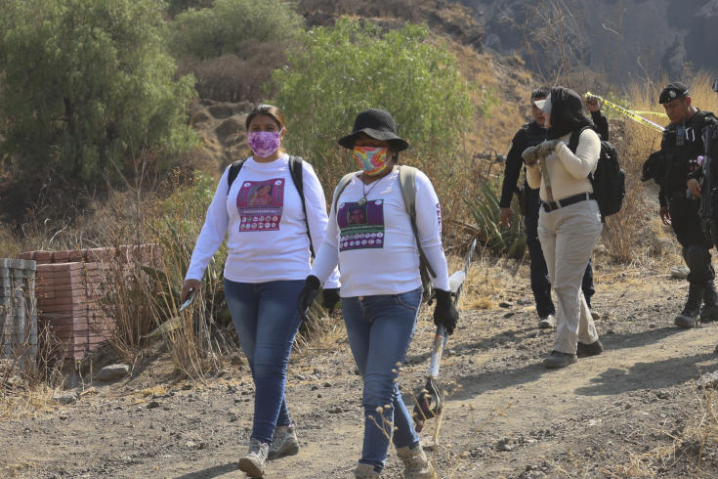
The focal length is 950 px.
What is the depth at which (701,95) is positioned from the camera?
1676cm

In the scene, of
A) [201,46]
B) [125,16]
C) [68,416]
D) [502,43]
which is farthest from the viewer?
[502,43]

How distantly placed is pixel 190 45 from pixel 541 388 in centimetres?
3795

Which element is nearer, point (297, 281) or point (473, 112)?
point (297, 281)

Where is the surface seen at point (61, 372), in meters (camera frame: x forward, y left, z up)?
(9.09, 2.83, -1.26)

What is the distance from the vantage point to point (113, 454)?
18.7ft

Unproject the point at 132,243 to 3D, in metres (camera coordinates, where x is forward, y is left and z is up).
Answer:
(9.34, 2.22, -0.04)

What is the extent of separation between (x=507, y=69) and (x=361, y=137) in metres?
42.1

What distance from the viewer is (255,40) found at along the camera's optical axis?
40208 millimetres

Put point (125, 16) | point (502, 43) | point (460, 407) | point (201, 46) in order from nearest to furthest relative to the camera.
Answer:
point (460, 407) → point (125, 16) → point (201, 46) → point (502, 43)

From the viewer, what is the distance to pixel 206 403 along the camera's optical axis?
7.01m

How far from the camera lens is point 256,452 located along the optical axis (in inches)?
182

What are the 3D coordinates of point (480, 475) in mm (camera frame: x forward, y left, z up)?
(4230, -540, -1050)

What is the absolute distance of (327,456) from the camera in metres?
5.10

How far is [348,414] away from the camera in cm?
609

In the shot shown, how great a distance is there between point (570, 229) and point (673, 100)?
1.77 meters

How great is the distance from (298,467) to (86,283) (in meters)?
5.05

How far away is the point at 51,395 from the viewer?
799cm

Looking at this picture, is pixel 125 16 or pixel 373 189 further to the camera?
pixel 125 16

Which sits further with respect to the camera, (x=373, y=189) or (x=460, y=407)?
(x=460, y=407)

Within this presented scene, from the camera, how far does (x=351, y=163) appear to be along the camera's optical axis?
436 inches

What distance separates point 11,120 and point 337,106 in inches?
767

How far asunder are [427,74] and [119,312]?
782 centimetres
